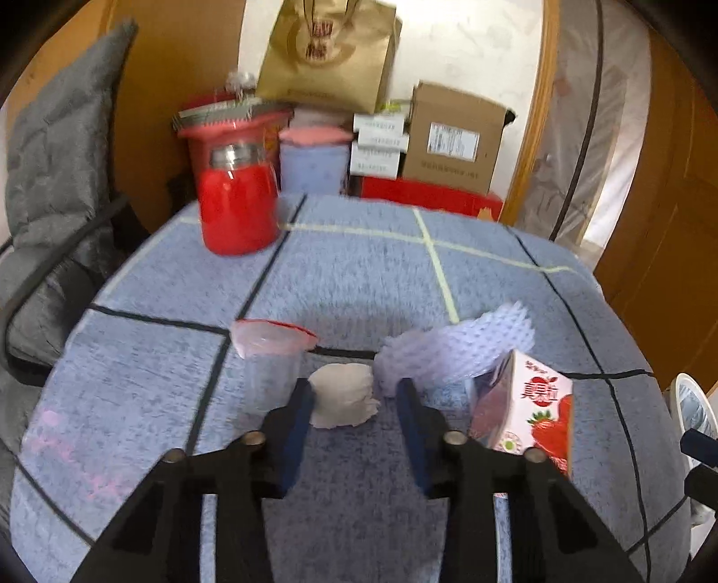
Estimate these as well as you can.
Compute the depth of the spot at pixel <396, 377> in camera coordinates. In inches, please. Close to 5.4 inches.
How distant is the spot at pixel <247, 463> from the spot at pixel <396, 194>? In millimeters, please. Somewhere around 698 millimeters.
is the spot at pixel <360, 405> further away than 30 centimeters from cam no
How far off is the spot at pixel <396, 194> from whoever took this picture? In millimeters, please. Roughly 656 millimeters from the viewpoint.
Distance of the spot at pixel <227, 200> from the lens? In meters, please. Its depth is about 0.210 meters.
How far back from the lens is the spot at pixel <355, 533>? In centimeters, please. Roughly 9.4 centimeters from the viewpoint.
